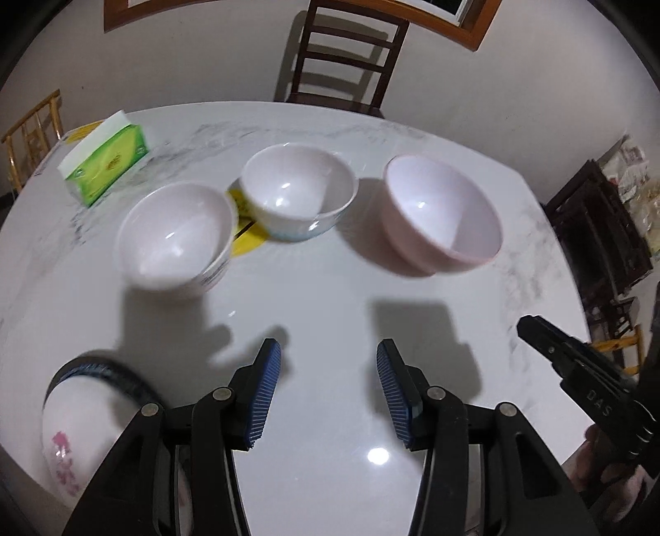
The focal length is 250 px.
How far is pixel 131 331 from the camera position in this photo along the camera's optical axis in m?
0.19

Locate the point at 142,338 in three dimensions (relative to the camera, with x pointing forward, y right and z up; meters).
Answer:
(0.188, -0.177, -0.055)

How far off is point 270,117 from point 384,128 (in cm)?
22.4

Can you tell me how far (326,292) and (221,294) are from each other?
0.335ft

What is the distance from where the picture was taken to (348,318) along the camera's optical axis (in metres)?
0.24

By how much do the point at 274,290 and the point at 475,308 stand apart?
0.24 m

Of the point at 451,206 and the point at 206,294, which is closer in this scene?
the point at 206,294

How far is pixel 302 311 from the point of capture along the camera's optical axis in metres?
0.24

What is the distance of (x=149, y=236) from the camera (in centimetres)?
20.1

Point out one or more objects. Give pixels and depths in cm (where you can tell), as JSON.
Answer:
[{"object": "glossy marble table", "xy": [314, 297], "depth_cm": 24.5}, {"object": "tissue pack", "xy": [104, 165]}]

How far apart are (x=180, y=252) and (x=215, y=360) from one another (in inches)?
4.74

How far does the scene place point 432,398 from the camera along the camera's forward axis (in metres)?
0.07

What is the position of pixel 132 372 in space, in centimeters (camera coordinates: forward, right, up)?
(14.9, -15.8, -7.4)

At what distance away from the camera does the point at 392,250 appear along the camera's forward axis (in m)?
0.29

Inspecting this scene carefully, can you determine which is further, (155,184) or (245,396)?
(155,184)

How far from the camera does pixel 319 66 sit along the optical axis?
0.73 m

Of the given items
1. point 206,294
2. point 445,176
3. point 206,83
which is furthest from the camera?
point 206,83

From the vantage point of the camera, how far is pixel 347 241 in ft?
0.93
